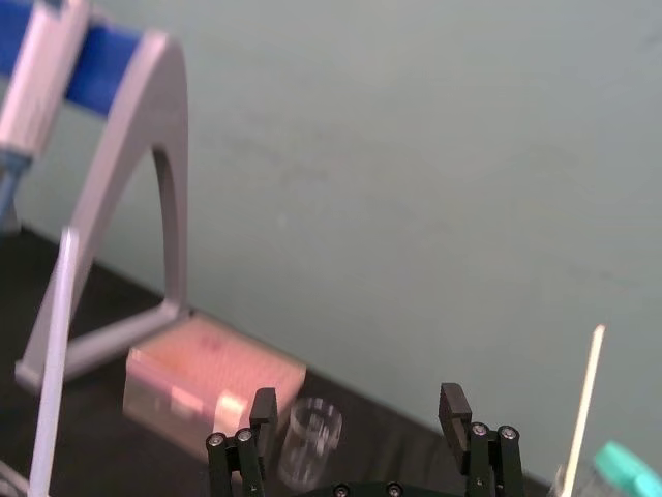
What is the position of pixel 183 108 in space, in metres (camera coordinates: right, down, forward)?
(-0.123, -0.119, 0.329)

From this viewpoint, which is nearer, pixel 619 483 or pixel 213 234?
pixel 619 483

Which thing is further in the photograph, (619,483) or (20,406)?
(20,406)

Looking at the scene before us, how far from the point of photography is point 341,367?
755 mm

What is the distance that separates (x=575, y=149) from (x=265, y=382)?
1.704ft

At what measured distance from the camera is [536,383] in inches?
25.38

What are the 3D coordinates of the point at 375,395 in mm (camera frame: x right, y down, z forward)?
(75, 256, 744)

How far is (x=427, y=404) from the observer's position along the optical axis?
2.341ft

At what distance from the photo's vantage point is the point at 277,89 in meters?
0.681

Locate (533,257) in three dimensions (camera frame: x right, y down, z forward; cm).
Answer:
(29.7, 0.3, 60.7)

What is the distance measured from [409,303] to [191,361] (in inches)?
17.28

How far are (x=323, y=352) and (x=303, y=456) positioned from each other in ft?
1.524

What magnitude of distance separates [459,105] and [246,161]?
36.9cm

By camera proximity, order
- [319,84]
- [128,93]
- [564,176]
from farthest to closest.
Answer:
1. [319,84]
2. [564,176]
3. [128,93]

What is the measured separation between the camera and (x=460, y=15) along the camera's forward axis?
1.875ft

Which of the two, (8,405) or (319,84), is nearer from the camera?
(8,405)

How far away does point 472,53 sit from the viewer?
57.7cm

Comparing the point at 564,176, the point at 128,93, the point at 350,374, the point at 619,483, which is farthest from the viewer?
the point at 350,374

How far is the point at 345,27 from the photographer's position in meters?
0.625

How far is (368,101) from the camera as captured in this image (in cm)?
63.8

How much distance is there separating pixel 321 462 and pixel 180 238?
0.777 ft

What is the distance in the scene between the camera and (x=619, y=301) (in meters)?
0.583

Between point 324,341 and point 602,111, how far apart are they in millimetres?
560
